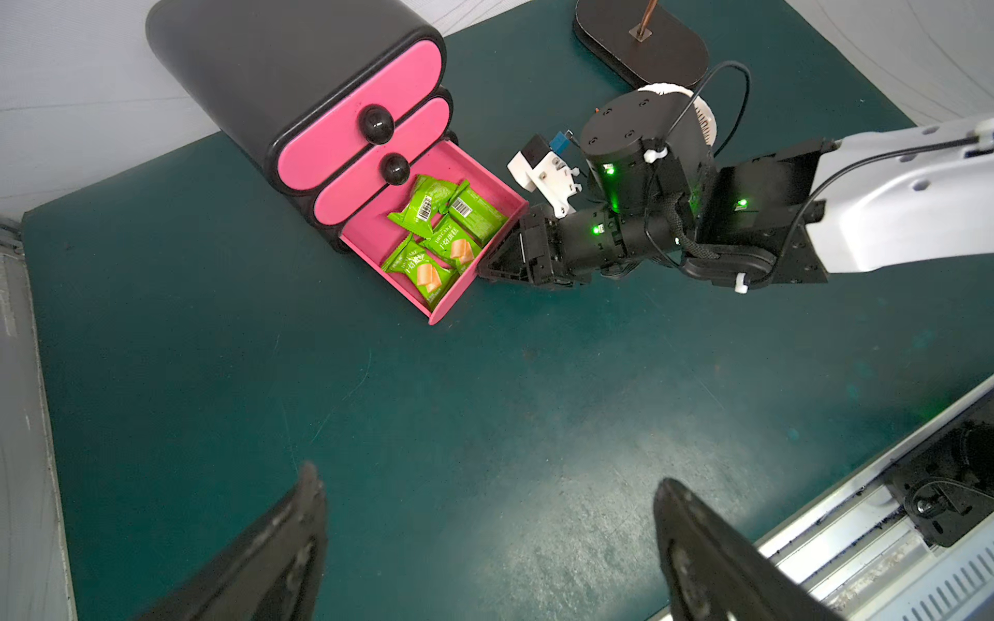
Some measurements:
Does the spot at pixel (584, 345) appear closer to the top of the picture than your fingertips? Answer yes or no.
Yes.
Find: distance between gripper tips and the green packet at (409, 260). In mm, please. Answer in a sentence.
The green packet at (409, 260) lies roughly 327 mm from the fingertips.
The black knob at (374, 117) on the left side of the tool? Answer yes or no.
Yes
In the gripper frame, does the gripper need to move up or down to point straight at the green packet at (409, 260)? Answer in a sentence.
In the gripper frame, pointing straight at the green packet at (409, 260) requires the gripper to move down.
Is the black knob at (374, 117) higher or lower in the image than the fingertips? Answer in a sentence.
The black knob at (374, 117) is higher in the image.
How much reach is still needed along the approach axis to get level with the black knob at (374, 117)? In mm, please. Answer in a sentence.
Moving straight along its axis, the tool tip reaches the level of the black knob at (374, 117) after 260 mm.
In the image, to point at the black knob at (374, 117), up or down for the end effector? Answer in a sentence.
In the camera picture, the vertical way to aim at the black knob at (374, 117) is up.
